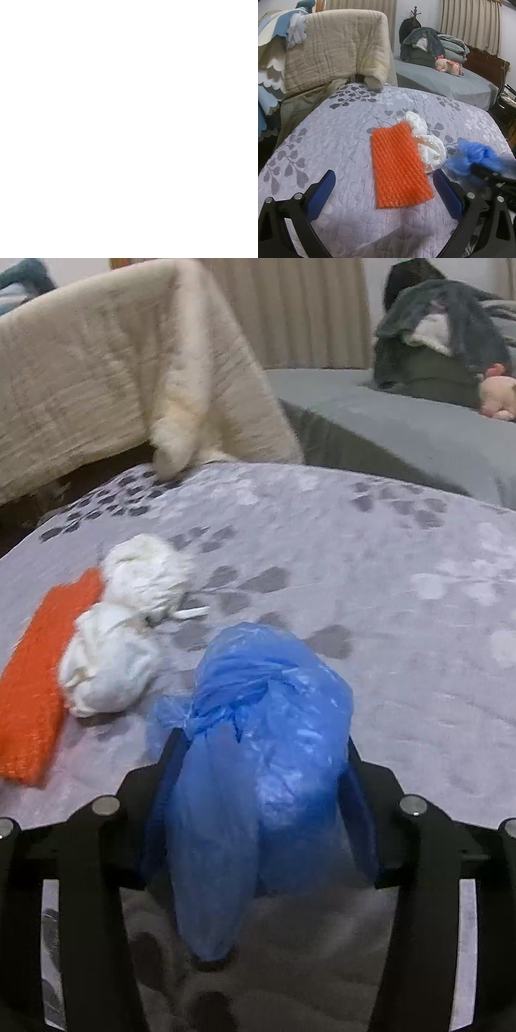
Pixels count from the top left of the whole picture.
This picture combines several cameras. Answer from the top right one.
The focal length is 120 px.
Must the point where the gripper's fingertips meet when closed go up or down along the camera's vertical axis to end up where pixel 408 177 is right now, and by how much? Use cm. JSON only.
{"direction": "down", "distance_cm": 2.0}

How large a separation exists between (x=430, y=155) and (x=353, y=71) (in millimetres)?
400

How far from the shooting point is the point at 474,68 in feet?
5.607

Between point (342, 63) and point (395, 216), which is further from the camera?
point (342, 63)

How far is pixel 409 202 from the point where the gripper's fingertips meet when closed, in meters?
0.055

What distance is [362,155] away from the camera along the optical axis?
186 mm

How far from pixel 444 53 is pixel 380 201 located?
4.862 ft

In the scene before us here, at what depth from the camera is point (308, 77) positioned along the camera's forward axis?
31.0 cm

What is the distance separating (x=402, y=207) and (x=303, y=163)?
0.165 m

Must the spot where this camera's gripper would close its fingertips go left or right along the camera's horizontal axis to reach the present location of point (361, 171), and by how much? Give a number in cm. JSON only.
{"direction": "left", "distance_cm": 3.3}

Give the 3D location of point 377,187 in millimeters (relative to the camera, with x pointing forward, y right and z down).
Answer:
(141, -12, 74)

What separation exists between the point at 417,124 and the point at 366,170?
110 mm

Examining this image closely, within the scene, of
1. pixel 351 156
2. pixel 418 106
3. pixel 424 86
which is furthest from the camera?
pixel 424 86

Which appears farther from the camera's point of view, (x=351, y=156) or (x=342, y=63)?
(x=342, y=63)

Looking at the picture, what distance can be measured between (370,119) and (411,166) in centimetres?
14.2

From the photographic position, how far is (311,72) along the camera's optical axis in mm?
306

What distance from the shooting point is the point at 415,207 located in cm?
12.9

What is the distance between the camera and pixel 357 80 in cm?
44.7

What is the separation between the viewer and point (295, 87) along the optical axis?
30.1 cm

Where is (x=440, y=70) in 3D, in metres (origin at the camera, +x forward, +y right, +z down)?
(1.041, 0.542, -0.602)

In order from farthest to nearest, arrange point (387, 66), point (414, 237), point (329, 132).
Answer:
point (387, 66) → point (329, 132) → point (414, 237)

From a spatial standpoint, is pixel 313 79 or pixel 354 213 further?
pixel 313 79

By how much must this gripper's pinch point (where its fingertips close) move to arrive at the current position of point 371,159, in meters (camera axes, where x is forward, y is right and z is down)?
(0.053, -0.021, 0.005)

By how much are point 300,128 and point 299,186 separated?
0.454 ft

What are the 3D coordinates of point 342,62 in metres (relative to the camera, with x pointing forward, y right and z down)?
(0.352, -0.149, -0.231)

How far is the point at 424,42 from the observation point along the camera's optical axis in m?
1.059

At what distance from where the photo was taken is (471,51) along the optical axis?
5.294ft
